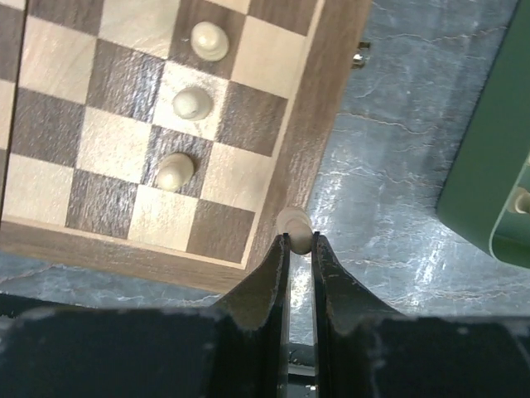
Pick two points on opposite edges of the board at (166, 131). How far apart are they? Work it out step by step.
Actual span ≈ 14.4 cm
Edges: (14, 113), (322, 150)
Span in the image = √((322 − 14)² + (150 − 113)²) = 310 px
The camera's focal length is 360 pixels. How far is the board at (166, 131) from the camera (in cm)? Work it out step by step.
Distance from the camera = focal length × actual span ÷ span in the image = 360 × 14.4 ÷ 310 = 16.7 cm
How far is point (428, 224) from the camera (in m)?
0.240
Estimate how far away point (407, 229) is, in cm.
23.8
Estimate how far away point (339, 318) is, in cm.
6.9
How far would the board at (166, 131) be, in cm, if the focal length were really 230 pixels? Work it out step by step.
Distance from the camera = focal length × actual span ÷ span in the image = 230 × 14.4 ÷ 310 = 10.7 cm
